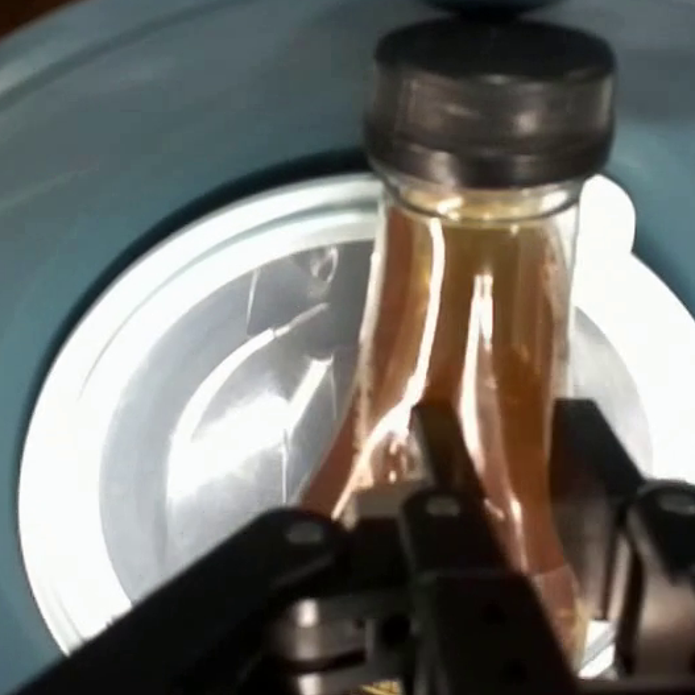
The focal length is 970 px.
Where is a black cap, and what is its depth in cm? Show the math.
Location: (492, 90)
Edges: (369, 99), (612, 109)
Size in pixels = √((612 - 369)² + (109 - 99)²) = 243 px
Actual size ≈ 3.9 cm
Distance from the camera = focal length × actual size / size in pixels = 970 × 3.9 / 243 = 15.6 cm
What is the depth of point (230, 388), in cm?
24.8
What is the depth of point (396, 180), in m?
0.164
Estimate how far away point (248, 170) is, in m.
0.217
